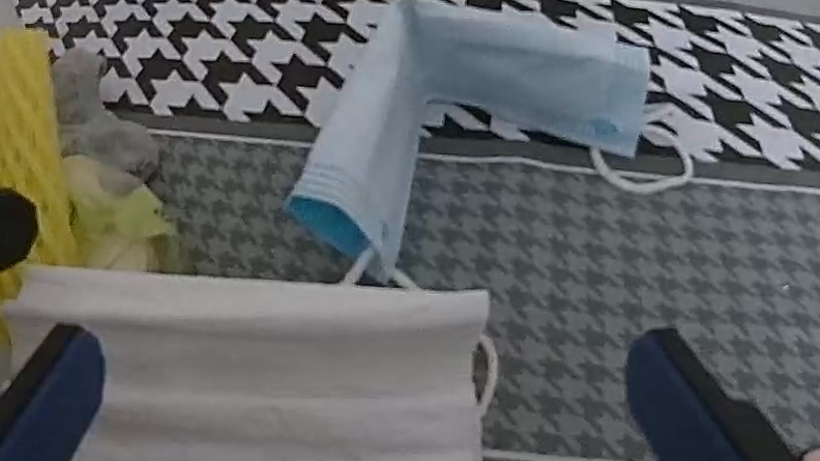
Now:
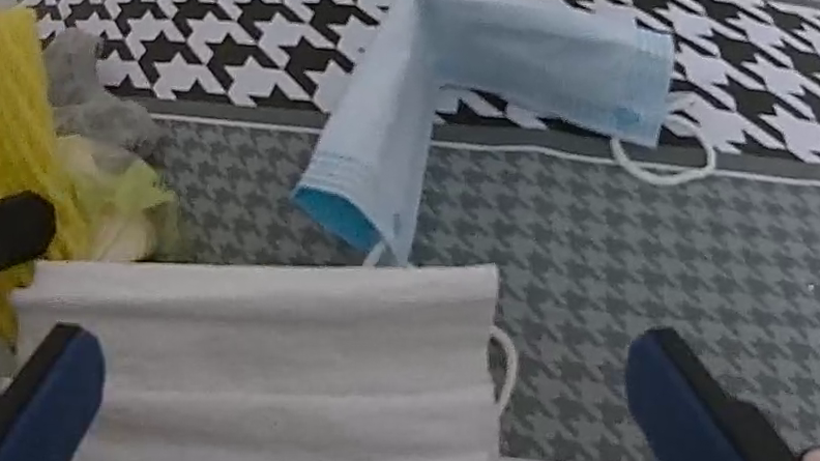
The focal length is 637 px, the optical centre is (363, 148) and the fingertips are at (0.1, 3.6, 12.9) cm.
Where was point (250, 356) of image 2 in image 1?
[245, 359]
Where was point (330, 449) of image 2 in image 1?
[323, 447]
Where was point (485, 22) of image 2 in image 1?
[470, 39]
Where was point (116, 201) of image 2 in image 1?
[117, 222]
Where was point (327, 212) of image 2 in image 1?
[319, 221]
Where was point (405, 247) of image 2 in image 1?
[392, 254]
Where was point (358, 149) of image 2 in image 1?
[348, 162]
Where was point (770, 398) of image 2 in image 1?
[746, 393]
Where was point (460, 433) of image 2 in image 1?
[446, 433]
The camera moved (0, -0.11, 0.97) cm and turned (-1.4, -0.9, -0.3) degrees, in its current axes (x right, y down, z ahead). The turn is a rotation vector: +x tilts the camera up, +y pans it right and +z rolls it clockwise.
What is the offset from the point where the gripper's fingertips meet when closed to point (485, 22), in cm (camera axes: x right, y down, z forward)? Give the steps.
Match in image 1: (470, 39)
Lens distortion: small
Without the rotation = (470, 39) rotated by (1.4, 0.9, 0.3) degrees = (481, 23)
Parallax in x = 481 - 485 = -4 px, too small to triangulate
Depth by eye ≈ 19.9 cm
Right of the camera ≈ 3.9 cm
Down from the camera ≈ -4.1 cm
Offset = (right, down, depth) - fingertips = (3.9, -4.1, 19.9) - (0.1, 3.6, 12.9) = (3.8, -7.7, 7.0) cm
Between the fingers? no
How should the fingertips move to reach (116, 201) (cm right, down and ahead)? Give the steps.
Match in image 1: (117, 222)
Lens distortion: small
Without the rotation = (117, 222) rotated by (1.4, 0.9, 0.3) degrees = (129, 205)
Parallax in x = 129 - 116 = 13 px
Pixels from centre = 129 - 363 = -234 px
Depth = (focal length · move right - pixels from centre · move ahead) / parallax = (637 · 0 - (-234) · 0.97) / 13 = (0 - (-226.98)) / 13 = 226.98 / 13 = 17.5 cm
Right of the camera ≈ -7.2 cm
Down from the camera ≈ 1.5 cm
Offset = (right, down, depth) - fingertips = (-7.2, 1.5, 17.5) - (0.1, 3.6, 12.9) = (-7.3, -2.1, 4.6) cm
Between the fingers? no
